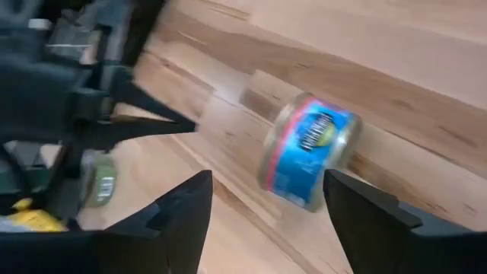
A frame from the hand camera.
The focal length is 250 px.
### does the gripper's pointing line pass within 0.02 m of the tin at pixel (312,139)
Write 1 for yes and 0 for no.
0

### Depth reading at the tin at pixel (312,139) in m? Round it. Digits only.
0.16

